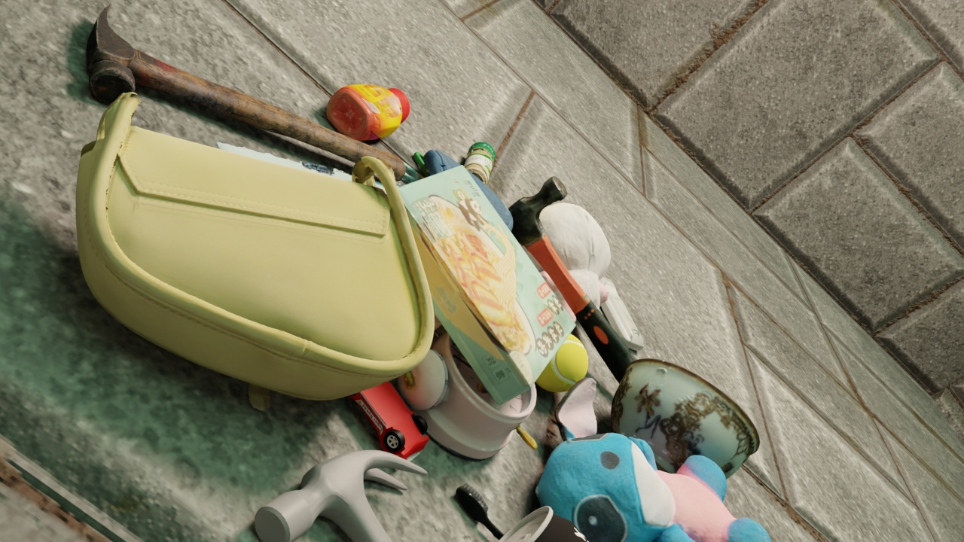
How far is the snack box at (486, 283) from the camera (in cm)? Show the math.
Edge pixels: (402, 185), (535, 382)
Physical span across the line of sight ≈ 21.0 cm
Span in the image = √((535 - 402)² + (382 - 185)²) = 238 px
Focal length ≈ 690 px
Distance = focal length · physical span / span in the image = 690 · 21.0 / 238 = 60.9 cm
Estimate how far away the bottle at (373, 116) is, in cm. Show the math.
Edge pixels: (326, 112), (409, 112)
Physical span across the line of sight ≈ 10.4 cm
Span in the image = 409 - 326 = 83 px
Distance = focal length · physical span / span in the image = 690 · 10.4 / 83 = 86.5 cm
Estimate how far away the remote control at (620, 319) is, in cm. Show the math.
Edge pixels: (602, 278), (642, 349)
Physical span across the line of sight ≈ 12.1 cm
Span in the image = √((642 - 602)² + (349 - 278)²) = 81 px
Distance = focal length · physical span / span in the image = 690 · 12.1 / 81 = 103.1 cm
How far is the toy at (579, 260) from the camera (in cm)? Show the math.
Edge pixels: (551, 204), (610, 295)
Physical span across the line of sight ≈ 14.4 cm
Span in the image = √((610 - 551)² + (295 - 204)²) = 108 px
Distance = focal length · physical span / span in the image = 690 · 14.4 / 108 = 92.0 cm
